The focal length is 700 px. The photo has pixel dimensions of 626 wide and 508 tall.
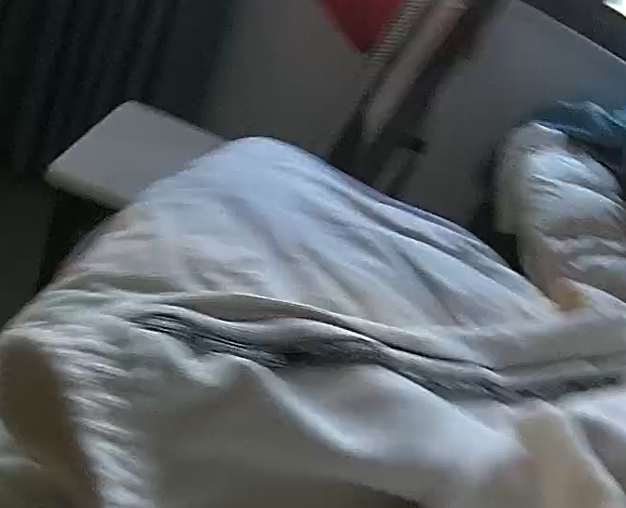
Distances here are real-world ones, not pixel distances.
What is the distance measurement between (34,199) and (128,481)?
1612mm

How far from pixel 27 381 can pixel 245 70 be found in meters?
1.566

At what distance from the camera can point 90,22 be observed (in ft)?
5.385

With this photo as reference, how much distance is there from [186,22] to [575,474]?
151.1cm

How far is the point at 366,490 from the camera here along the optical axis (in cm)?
29.6

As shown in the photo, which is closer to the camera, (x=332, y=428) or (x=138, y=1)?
(x=332, y=428)

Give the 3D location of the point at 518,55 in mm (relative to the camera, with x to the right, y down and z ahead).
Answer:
(500, -487, 1591)

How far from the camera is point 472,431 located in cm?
35.0

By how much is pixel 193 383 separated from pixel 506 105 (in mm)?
1502

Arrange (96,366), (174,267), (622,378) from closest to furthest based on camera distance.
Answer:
(96,366), (174,267), (622,378)

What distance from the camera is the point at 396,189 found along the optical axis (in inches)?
56.84

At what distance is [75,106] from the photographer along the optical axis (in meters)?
1.720

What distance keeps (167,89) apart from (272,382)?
1.523 meters

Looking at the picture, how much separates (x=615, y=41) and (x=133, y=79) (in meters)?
1.231

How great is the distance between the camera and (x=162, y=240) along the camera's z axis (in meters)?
0.462

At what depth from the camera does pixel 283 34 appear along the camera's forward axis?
1.668 metres

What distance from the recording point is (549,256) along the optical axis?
114.4 centimetres

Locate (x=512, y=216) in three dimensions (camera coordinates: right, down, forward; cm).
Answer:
(37.7, -7.7, 128.0)

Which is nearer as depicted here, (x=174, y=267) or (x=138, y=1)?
(x=174, y=267)

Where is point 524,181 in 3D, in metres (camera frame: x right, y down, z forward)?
(0.400, -0.144, 1.273)

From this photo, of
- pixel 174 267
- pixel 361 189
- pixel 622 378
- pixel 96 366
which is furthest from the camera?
pixel 361 189

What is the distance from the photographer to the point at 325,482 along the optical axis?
0.288 metres
